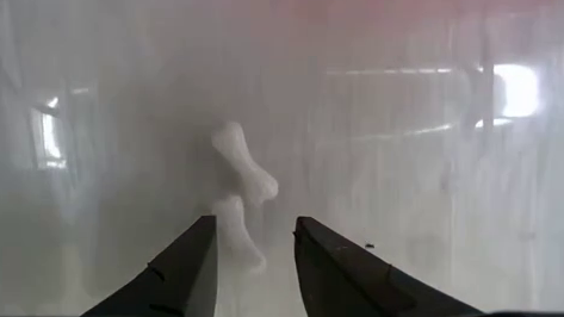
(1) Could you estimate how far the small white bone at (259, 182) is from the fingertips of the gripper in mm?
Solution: Something like 19 mm.
